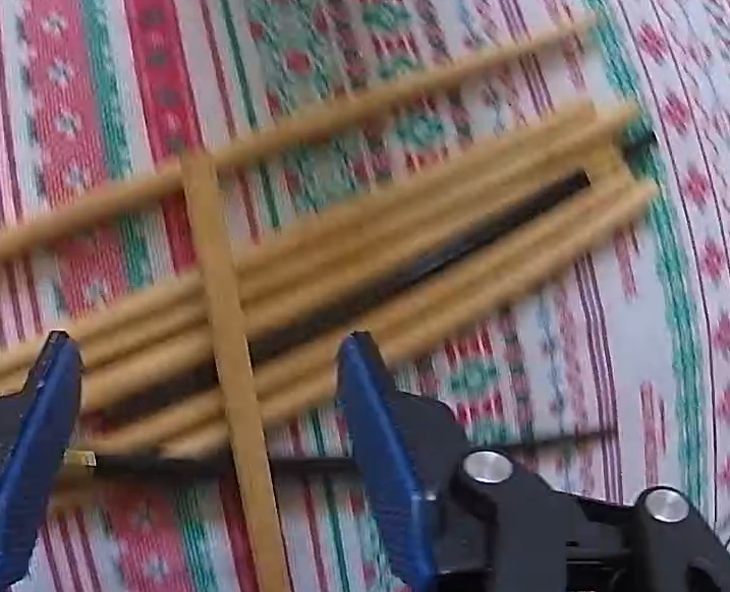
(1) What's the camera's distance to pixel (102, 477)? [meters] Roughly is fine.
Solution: Pixel (102, 477) sits about 0.13 meters away.
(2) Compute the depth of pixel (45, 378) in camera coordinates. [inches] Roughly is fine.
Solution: Looks like 4 inches.
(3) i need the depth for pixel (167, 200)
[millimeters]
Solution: It's roughly 137 millimeters from the lens.
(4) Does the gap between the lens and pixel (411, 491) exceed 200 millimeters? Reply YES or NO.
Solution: NO.
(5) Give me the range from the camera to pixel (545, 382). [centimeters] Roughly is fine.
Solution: Somewhere near 17 centimeters.
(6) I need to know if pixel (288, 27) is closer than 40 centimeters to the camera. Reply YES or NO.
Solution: YES.
